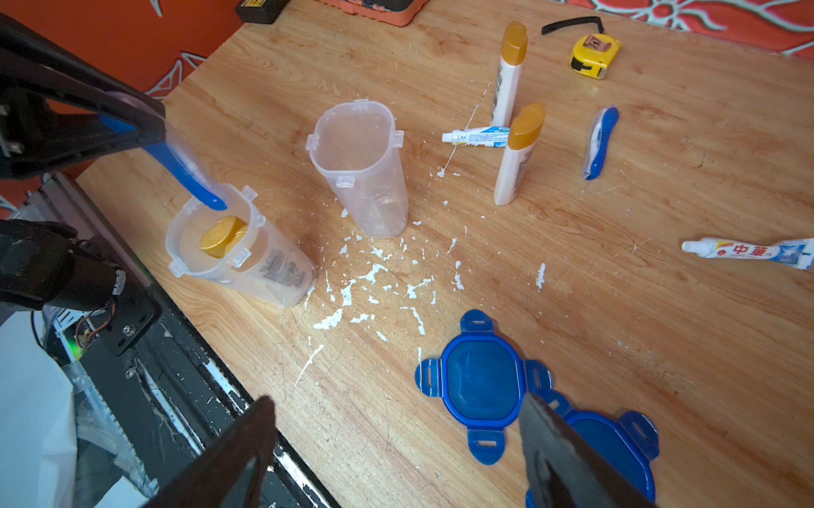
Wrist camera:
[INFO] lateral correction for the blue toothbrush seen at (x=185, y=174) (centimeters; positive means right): -17
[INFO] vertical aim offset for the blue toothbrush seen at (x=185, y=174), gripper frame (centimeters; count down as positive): -4
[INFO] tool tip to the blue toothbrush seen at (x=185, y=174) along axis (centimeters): 16
